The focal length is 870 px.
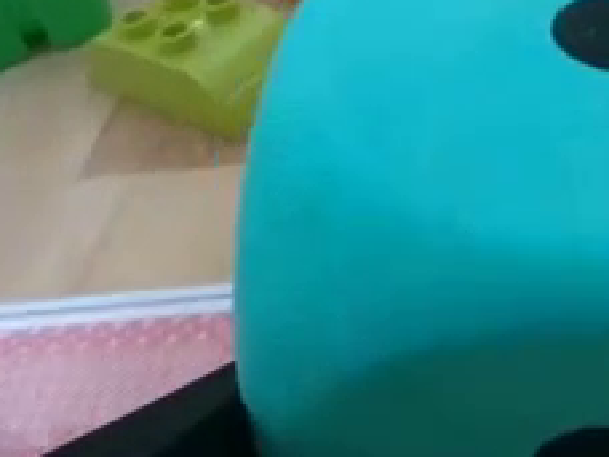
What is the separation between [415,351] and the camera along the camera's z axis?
6.9 centimetres

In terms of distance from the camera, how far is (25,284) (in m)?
0.21

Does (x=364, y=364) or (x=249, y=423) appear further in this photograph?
(x=249, y=423)

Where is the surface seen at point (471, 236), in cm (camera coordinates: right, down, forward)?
(1.3, 0.1, 6.5)

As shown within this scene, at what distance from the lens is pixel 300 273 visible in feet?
0.25

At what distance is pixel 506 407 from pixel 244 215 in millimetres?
31

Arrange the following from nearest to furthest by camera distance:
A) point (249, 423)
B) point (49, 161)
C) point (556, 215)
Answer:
point (556, 215) → point (249, 423) → point (49, 161)

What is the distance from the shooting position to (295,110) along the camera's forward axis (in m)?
0.08

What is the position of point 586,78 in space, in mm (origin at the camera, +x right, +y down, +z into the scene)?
(23, -13, 70)

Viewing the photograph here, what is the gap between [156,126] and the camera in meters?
0.25

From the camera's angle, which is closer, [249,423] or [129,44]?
[249,423]

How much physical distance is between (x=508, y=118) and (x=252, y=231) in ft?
0.09

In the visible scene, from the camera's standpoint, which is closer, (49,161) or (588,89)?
(588,89)

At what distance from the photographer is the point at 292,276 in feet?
0.25

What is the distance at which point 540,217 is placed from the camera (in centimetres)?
6.3

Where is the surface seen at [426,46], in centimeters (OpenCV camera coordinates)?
(1.1, -1.6, 7.7)

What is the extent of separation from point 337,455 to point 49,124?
0.20 metres

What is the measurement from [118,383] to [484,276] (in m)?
0.11

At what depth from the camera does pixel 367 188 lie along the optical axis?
2.76 inches

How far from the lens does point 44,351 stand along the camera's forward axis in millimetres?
171

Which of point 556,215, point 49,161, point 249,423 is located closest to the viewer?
point 556,215
